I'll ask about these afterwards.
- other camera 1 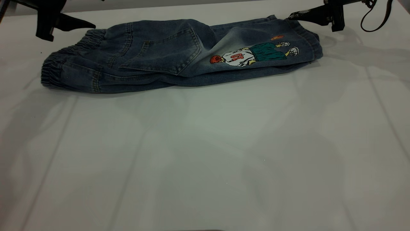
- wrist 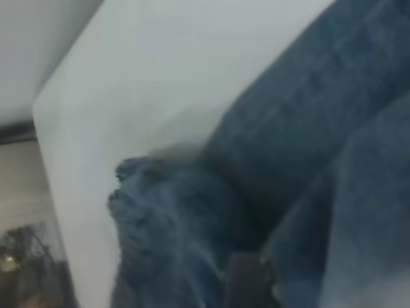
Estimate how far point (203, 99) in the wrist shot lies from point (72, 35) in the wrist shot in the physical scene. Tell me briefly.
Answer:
roughly 310 millimetres
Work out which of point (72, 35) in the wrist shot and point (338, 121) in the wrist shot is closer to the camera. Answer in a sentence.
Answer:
Point (338, 121) in the wrist shot is the nearer one.
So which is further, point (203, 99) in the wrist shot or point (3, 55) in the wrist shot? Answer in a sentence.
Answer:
My answer is point (3, 55) in the wrist shot.
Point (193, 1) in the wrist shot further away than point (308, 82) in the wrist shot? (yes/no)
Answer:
yes
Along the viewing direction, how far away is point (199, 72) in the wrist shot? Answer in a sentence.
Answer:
I'd estimate 408 millimetres.
